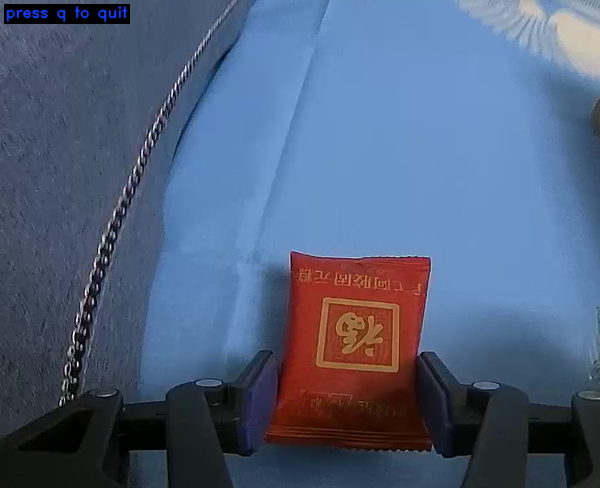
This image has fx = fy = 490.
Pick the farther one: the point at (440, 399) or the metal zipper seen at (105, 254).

metal zipper seen at (105, 254)

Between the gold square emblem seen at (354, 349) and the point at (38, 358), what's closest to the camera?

point at (38, 358)

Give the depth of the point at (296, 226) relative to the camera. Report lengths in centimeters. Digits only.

23.7

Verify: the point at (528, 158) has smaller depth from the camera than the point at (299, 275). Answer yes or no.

No

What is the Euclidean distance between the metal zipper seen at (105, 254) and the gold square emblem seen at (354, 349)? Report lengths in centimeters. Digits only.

9.3

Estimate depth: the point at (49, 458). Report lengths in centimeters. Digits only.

6.9

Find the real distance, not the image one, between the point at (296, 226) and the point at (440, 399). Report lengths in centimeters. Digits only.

14.1

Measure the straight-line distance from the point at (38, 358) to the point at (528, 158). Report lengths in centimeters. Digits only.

31.3

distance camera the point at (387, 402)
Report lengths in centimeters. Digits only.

14.6

